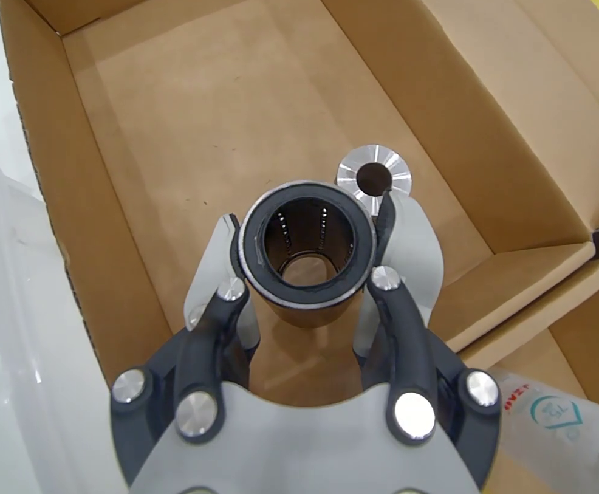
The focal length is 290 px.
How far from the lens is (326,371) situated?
0.176m

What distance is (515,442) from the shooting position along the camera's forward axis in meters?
0.126

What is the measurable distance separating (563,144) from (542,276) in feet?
0.246

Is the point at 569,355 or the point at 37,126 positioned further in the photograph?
the point at 569,355

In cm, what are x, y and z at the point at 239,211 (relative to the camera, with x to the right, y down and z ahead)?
(-4.1, -2.3, 19.2)

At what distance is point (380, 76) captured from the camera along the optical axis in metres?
0.196

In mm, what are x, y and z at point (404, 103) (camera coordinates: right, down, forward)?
(72, -99, 188)

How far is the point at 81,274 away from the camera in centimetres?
12.9

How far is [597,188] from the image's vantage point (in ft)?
0.420

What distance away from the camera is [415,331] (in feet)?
0.247

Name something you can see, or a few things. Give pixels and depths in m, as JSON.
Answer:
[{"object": "bearing", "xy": [304, 296], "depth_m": 0.098}, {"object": "silver disc", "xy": [374, 178], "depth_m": 0.147}]

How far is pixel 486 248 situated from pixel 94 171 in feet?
0.835

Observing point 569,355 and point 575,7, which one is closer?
point 569,355

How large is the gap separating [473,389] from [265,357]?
13.1 cm

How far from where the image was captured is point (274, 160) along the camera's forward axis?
0.196 meters

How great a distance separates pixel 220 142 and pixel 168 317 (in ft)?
0.387

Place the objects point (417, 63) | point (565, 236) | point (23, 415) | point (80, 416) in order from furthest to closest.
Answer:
point (80, 416), point (417, 63), point (565, 236), point (23, 415)

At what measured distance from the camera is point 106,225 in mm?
166
